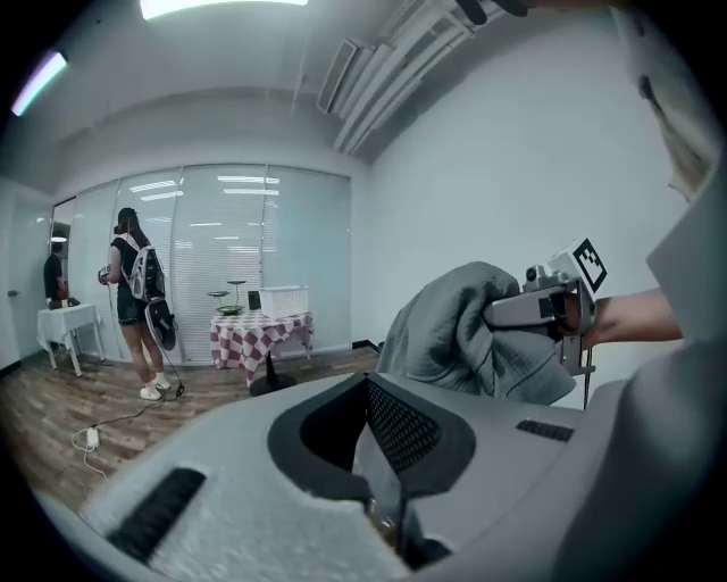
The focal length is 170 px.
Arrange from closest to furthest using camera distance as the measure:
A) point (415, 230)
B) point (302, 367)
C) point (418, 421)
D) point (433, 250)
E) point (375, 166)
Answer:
point (418, 421)
point (433, 250)
point (415, 230)
point (302, 367)
point (375, 166)

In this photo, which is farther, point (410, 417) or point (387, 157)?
point (387, 157)

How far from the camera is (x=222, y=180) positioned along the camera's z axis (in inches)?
57.13

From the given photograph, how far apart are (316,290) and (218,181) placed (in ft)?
5.933

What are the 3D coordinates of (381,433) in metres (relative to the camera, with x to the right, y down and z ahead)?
(0.010, 0.082, 0.081)

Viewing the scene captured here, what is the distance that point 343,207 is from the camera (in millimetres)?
2154

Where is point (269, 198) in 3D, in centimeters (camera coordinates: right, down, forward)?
(-111.2, -109.7, 174.1)

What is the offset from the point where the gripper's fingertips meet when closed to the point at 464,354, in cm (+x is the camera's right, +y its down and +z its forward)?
(8.2, 0.3, 2.5)

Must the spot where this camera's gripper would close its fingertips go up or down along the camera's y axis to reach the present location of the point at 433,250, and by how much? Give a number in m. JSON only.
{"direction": "up", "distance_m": 0.393}

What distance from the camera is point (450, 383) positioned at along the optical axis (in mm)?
141

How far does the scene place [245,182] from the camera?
5.204 ft

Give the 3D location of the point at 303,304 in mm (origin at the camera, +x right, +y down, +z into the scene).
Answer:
(-476, 107, 1321)

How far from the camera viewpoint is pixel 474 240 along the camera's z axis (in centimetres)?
103.6

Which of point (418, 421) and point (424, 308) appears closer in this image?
point (418, 421)

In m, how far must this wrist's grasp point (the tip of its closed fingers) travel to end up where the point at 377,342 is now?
2.200

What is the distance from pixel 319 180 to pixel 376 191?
0.763 meters

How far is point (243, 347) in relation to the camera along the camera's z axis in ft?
2.978

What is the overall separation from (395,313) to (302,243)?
1371 millimetres

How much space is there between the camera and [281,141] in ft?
5.492

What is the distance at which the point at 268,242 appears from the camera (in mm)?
1797

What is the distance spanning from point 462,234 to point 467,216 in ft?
0.444

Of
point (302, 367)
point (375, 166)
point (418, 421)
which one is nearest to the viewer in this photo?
point (418, 421)

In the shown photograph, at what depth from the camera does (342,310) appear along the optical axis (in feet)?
7.468

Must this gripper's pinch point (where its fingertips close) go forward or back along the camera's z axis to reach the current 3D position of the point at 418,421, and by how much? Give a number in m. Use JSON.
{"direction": "back", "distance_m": 0.047}

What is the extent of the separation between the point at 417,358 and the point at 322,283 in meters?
2.060

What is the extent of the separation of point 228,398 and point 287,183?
2.382 metres
